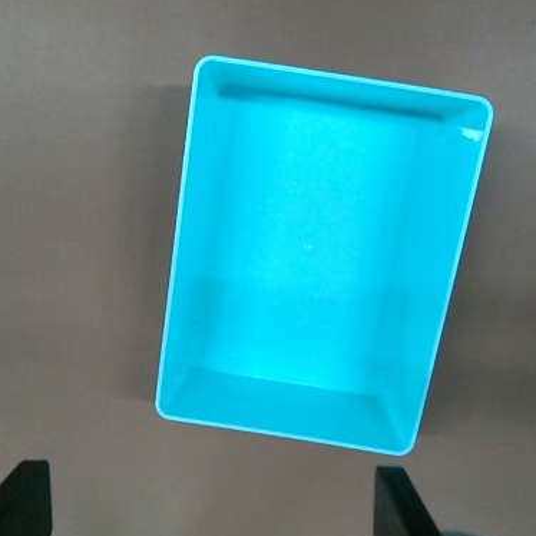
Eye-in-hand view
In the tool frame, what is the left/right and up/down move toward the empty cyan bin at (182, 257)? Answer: left: 5.0 cm; up: 3.5 cm
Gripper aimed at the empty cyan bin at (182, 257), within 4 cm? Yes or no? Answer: no
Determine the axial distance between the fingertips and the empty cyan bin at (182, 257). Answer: about 34.5 cm
